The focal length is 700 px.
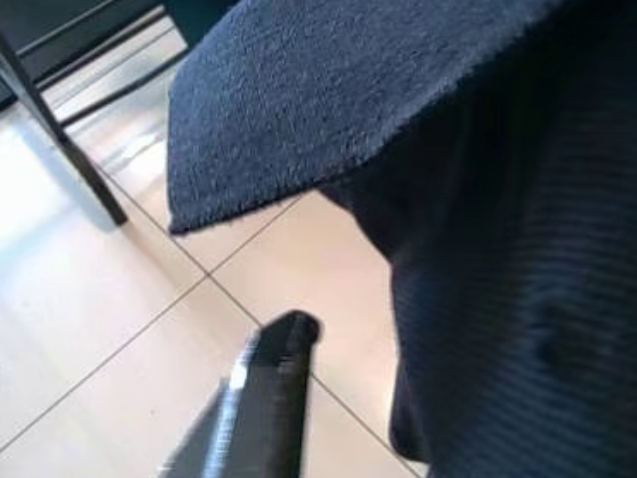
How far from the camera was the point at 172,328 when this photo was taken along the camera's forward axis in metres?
1.119

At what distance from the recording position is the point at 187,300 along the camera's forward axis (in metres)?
1.141

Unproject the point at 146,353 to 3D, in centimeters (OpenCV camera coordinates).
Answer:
(-26.4, 17.8, 110.3)

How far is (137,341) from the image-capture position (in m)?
1.117

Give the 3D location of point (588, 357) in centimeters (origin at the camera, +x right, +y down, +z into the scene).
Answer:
(2.3, 1.0, 5.8)

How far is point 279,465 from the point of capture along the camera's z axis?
0.075 metres

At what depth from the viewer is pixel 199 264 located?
1.176 m

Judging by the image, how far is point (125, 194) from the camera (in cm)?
129.2

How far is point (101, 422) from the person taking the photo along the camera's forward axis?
105.4 centimetres

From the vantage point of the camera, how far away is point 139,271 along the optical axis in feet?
3.897

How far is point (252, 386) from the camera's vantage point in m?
0.086

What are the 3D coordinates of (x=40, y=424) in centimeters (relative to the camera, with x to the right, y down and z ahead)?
(-41.2, 27.6, 107.0)
